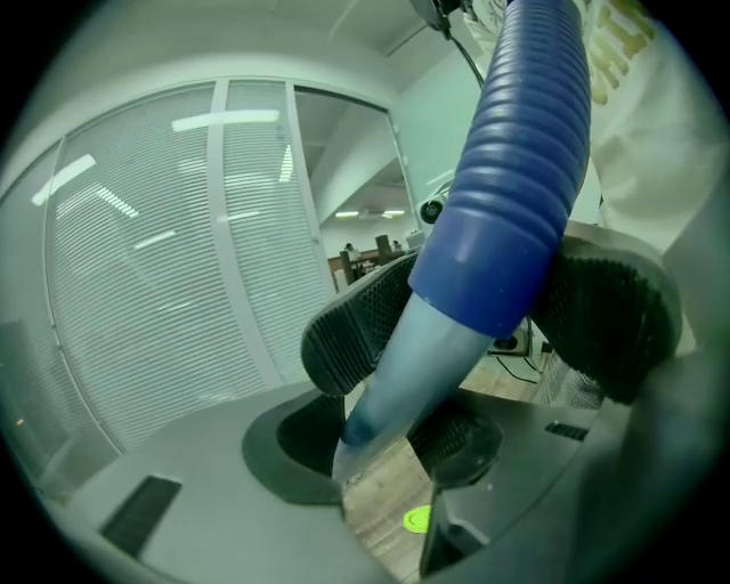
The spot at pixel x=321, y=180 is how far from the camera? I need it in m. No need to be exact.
The spot at pixel x=321, y=180 sits about 3.54 m away.
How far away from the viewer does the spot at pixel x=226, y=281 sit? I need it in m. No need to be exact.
Its depth is about 0.66 m.
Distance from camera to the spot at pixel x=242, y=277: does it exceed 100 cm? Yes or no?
No.
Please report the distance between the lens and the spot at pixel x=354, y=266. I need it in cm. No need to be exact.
411 cm.
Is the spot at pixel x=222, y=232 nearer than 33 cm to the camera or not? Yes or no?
No.
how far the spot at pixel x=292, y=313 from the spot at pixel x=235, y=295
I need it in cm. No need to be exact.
It's about 29 cm.
